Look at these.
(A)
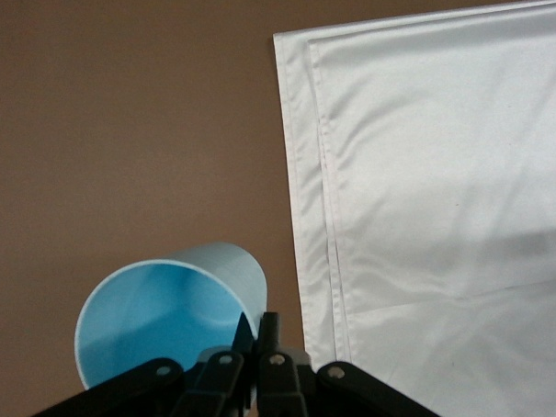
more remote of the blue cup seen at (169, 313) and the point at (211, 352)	the blue cup seen at (169, 313)
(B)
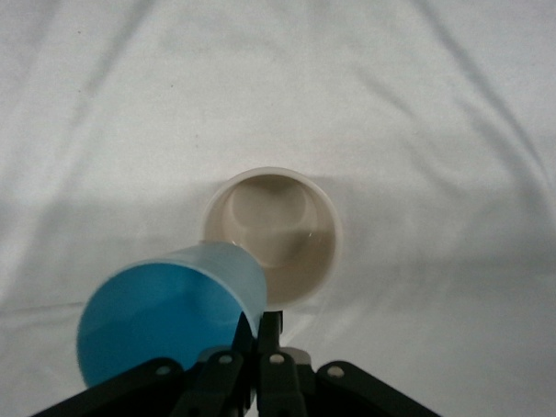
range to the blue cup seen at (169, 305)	0.208 m
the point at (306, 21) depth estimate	0.297 m
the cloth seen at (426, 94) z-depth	0.305 m
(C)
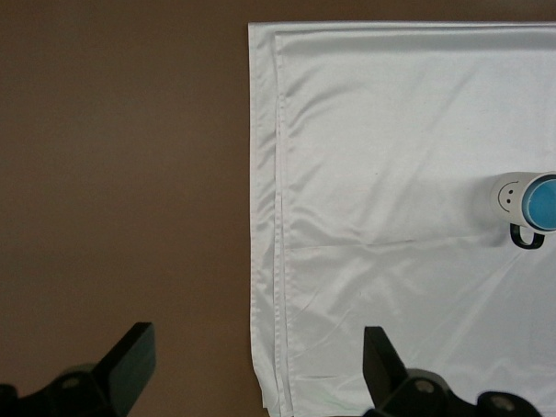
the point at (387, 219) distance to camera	0.613 m
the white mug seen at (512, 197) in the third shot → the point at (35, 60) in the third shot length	0.788 m
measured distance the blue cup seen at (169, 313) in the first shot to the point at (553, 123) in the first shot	0.509 m
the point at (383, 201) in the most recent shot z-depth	0.609 m
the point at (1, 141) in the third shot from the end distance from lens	0.475 m
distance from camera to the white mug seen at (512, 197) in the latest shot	0.537 m
